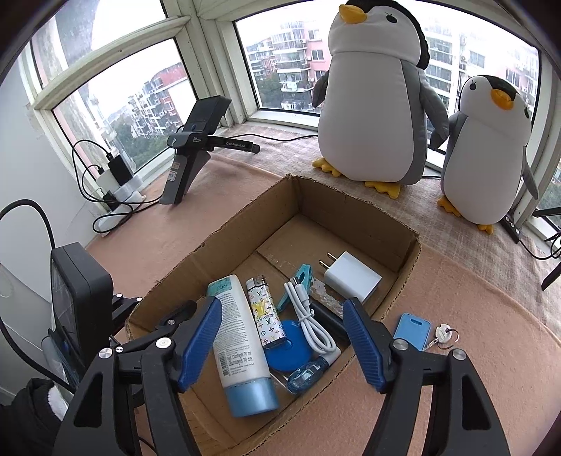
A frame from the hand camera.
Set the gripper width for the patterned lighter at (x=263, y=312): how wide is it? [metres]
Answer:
That'd be about 0.022 m.
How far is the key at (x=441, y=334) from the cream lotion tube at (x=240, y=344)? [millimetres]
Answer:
Around 196 mm.
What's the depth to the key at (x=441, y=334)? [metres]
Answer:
Looks like 0.158 m.
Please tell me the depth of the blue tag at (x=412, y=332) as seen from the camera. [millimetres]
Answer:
Looks like 166 mm.
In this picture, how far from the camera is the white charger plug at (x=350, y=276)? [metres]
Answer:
Close to 0.192 m.
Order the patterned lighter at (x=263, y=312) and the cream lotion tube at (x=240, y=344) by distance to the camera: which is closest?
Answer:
The cream lotion tube is the nearer one.
